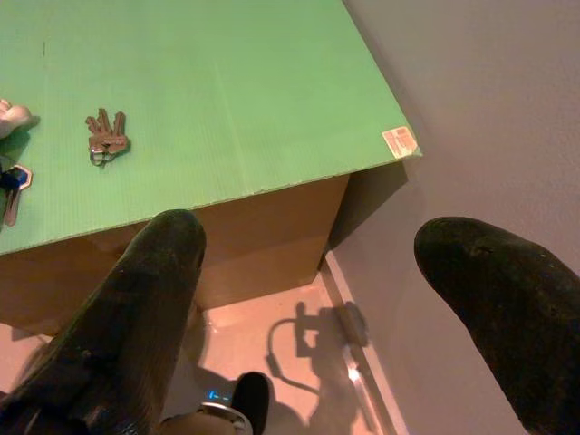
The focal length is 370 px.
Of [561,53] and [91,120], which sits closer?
[561,53]

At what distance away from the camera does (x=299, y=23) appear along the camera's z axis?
1.253 ft

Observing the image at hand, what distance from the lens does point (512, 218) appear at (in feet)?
0.891

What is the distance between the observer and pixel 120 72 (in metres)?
0.341

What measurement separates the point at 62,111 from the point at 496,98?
349mm

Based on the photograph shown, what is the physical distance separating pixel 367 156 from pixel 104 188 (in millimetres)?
216

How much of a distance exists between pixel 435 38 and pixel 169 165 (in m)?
0.240

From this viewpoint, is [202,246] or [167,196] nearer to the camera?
[202,246]

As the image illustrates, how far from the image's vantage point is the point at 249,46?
1.190 ft

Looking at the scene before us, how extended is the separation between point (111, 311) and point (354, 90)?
0.328 metres

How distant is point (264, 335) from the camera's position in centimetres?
76.3

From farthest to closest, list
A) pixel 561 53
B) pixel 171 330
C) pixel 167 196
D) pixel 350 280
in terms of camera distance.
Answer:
pixel 350 280 → pixel 167 196 → pixel 561 53 → pixel 171 330

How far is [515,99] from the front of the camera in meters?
0.239

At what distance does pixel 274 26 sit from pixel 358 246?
1.153 feet

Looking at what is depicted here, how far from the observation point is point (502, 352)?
0.243ft

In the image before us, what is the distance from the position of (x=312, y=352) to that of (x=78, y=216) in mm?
586

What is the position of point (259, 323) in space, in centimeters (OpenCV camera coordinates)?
(-5.6, 22.5, 77.3)

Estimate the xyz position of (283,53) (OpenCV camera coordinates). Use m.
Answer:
(-0.003, -0.162, 0.361)

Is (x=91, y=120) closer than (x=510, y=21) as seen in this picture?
No

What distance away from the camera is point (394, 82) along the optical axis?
368mm

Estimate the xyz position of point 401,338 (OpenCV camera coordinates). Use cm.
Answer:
(16.8, 17.6, 53.1)

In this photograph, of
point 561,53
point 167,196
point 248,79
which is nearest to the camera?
point 561,53

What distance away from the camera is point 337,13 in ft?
1.285
